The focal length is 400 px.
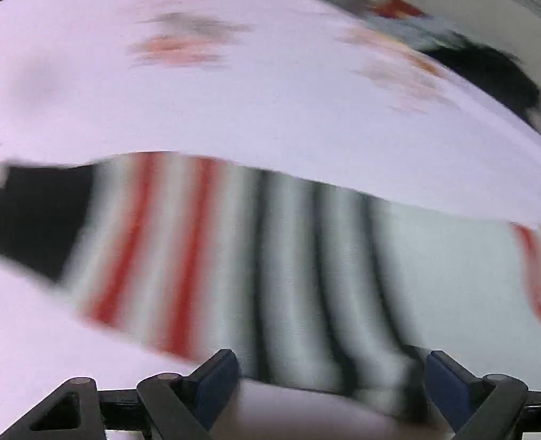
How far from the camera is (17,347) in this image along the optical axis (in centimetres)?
15.2

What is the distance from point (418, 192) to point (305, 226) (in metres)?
0.110

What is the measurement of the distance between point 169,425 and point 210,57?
0.331 meters

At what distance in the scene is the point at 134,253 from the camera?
7.64 inches

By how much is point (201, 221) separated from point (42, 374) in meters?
0.116

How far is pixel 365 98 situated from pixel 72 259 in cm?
29.2

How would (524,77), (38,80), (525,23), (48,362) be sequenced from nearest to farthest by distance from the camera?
1. (48,362)
2. (38,80)
3. (524,77)
4. (525,23)

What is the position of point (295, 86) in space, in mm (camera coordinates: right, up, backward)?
(19, 119, -342)

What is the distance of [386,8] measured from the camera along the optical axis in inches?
53.22

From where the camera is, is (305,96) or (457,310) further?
(305,96)

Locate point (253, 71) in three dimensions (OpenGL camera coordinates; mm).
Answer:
(-18, 134, -343)

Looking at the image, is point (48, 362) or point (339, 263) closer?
point (48, 362)

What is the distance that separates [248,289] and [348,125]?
0.614 ft

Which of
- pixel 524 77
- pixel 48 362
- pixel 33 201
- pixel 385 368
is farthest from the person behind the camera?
pixel 524 77

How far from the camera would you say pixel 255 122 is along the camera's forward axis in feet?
0.960

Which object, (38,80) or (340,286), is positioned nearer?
(340,286)

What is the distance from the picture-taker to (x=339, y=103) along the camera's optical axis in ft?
1.126

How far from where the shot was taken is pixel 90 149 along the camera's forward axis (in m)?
0.240

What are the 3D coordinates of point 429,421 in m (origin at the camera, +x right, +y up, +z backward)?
(0.076, -0.098, -0.165)

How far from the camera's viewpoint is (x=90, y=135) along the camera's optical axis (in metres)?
0.249

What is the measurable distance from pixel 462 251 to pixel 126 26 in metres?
0.366

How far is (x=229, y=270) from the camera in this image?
0.199 metres

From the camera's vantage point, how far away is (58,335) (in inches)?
6.38
